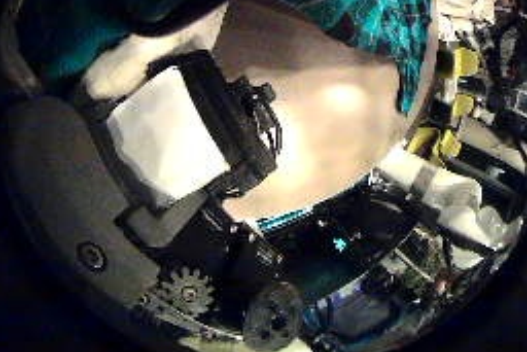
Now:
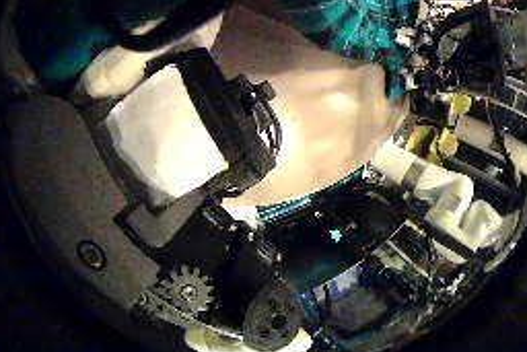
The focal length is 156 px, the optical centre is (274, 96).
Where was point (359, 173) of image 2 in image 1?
[365, 180]
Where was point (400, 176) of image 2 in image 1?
[407, 180]
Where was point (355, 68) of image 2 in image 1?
[364, 69]
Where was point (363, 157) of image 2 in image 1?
[371, 162]
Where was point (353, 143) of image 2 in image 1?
[360, 147]
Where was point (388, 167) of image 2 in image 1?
[395, 172]
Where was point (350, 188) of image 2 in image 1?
[356, 195]
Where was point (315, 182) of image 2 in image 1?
[320, 189]
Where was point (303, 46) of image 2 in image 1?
[308, 41]
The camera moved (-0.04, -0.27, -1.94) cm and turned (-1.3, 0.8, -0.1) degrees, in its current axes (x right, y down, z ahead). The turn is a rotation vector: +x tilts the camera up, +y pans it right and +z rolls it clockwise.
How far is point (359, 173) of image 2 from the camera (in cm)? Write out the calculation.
Same point in image 1: (365, 180)
Lens distortion: too large to triangulate
Depth ≈ 40.6 cm
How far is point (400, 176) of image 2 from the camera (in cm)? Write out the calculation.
Same point in image 1: (407, 180)
Lens distortion: too large to triangulate
Depth ≈ 29.7 cm
